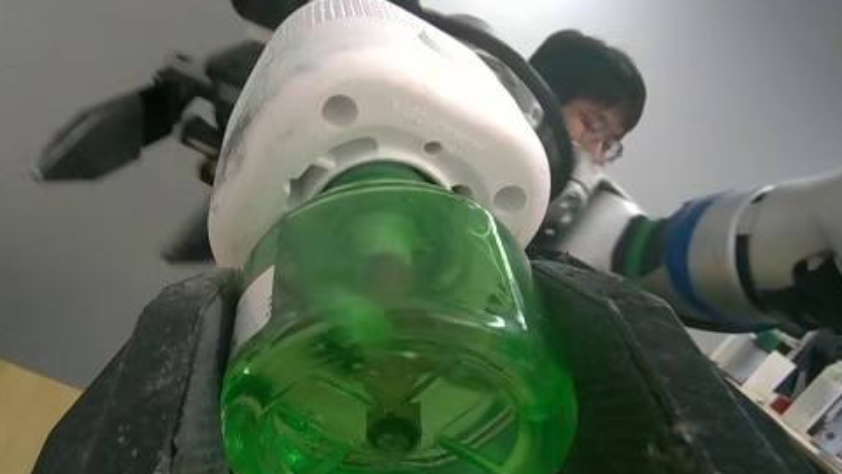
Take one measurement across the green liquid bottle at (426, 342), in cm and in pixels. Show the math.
Actual size ≈ 3.9 cm
Edges: (224, 415), (536, 303)
Apparent size = √((536 - 224)² + (415 - 303)²) = 331 px
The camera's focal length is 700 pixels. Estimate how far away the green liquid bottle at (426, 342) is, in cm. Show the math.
Depth = focal length × actual size / apparent size = 700 × 3.9 / 331 = 8.2 cm
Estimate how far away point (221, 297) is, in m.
0.088
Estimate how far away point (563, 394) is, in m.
0.079
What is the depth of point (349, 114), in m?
0.104
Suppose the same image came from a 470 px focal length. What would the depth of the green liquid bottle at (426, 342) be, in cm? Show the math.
Depth = focal length × actual size / apparent size = 470 × 3.9 / 331 = 5.5 cm
